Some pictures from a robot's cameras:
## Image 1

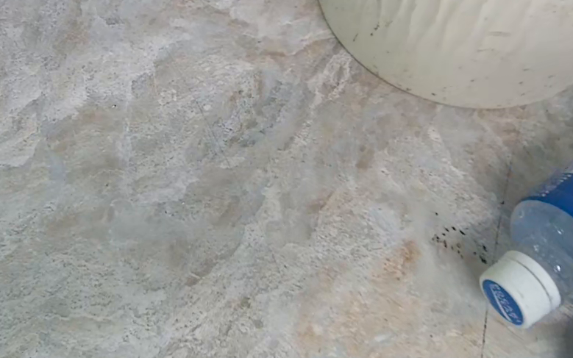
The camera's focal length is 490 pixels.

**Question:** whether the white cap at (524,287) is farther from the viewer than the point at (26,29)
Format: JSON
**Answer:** {"result": false}

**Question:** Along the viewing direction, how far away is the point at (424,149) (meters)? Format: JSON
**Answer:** {"result_m": 0.349}

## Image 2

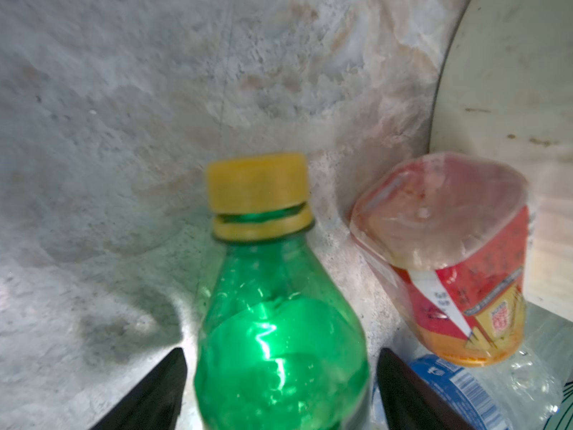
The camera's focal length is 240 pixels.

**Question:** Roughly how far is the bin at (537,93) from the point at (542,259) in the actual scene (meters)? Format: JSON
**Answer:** {"result_m": 0.070}

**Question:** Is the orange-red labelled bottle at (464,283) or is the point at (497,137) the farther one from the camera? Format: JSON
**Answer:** {"result": "point at (497,137)"}

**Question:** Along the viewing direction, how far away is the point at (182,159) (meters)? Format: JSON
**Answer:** {"result_m": 0.088}

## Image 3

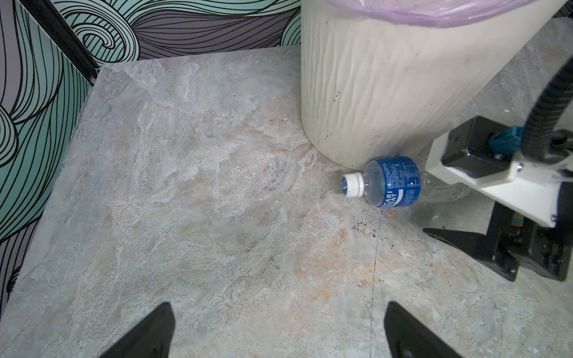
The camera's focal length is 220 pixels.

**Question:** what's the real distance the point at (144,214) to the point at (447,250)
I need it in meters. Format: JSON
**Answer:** {"result_m": 0.429}

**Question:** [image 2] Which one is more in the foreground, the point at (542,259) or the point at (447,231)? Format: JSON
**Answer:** {"result": "point at (447,231)"}

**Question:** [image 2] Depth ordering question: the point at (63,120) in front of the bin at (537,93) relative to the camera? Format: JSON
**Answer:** {"result": true}

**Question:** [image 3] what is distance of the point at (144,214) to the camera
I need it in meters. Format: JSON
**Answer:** {"result_m": 0.320}

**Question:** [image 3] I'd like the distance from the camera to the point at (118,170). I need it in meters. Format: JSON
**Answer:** {"result_m": 0.356}

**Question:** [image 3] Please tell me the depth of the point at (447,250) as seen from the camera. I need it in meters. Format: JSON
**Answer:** {"result_m": 0.299}

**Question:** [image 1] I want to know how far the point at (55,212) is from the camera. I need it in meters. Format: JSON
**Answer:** {"result_m": 0.321}

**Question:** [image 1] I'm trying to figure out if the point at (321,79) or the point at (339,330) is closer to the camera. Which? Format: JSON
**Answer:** {"result": "point at (339,330)"}

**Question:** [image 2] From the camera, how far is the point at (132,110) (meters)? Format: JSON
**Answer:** {"result_m": 0.078}

